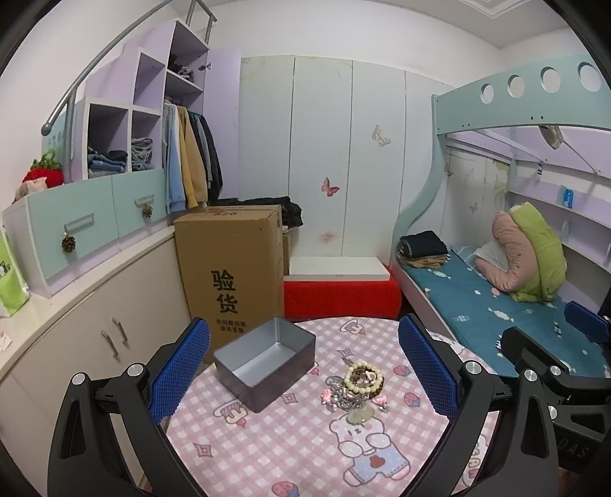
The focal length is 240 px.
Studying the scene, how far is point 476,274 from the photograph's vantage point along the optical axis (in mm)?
1313

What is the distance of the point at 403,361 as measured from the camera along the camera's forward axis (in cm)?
37.7

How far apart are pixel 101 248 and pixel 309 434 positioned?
83.3 cm

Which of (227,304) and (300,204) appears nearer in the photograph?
(227,304)

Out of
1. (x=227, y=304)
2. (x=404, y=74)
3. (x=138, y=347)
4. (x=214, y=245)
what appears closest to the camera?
(x=138, y=347)

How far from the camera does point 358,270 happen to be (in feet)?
4.867

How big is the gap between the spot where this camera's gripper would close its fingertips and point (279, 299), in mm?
1067

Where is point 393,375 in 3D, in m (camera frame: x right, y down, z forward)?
(0.159, 0.209, 0.349)

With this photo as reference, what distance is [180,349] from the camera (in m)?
0.076

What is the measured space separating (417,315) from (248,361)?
113.1 cm

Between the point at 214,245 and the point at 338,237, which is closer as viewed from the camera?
the point at 214,245

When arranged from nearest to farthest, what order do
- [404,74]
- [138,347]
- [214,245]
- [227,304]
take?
[138,347] < [214,245] < [227,304] < [404,74]

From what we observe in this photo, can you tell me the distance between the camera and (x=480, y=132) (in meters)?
0.986

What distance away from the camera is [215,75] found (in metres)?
1.170

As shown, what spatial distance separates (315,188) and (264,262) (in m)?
0.805

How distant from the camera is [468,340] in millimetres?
754

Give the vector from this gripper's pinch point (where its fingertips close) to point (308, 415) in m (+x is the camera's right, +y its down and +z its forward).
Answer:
(0.010, 0.198, 0.154)

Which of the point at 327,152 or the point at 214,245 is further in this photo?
the point at 327,152

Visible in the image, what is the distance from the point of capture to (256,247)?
0.931 meters

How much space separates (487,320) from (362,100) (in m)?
1.532

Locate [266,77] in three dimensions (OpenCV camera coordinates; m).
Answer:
(-0.240, -1.209, 1.267)

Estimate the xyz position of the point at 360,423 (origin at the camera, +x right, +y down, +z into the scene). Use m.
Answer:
(0.084, 0.240, 0.266)

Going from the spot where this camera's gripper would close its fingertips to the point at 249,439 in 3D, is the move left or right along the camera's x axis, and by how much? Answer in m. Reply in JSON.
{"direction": "left", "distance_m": 0.070}

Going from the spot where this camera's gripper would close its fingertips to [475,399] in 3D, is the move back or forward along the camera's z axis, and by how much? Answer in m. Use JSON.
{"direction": "back", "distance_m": 0.085}

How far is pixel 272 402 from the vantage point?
306 millimetres

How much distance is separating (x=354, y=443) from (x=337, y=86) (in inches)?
69.06

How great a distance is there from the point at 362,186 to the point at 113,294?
153.1cm
